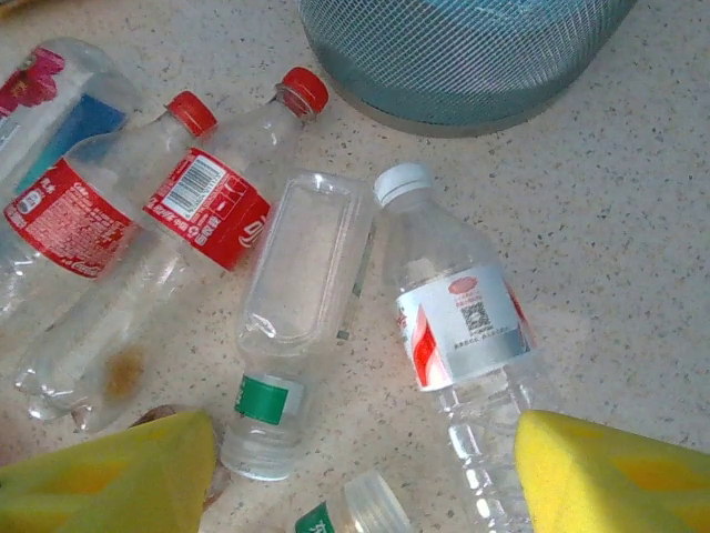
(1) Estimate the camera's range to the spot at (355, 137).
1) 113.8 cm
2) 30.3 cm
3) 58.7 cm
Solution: 2
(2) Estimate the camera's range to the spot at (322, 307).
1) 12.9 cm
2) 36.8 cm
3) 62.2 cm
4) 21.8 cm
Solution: 4
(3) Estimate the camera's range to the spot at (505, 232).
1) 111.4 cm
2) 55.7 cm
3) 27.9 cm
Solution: 3
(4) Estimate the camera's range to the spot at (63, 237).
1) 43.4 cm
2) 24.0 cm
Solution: 2
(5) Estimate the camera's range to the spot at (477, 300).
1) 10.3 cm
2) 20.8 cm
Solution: 2
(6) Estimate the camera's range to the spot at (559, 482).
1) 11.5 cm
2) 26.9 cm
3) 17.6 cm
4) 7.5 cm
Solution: 4
